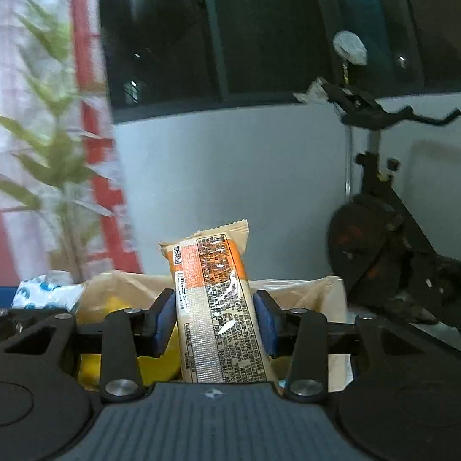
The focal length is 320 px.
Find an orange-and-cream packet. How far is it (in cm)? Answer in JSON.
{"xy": [220, 340], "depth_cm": 11.4}
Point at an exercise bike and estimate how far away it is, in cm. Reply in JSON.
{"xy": [386, 262], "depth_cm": 112.0}
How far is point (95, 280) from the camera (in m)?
0.369
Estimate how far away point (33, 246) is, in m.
0.645
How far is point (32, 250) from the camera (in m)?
0.643
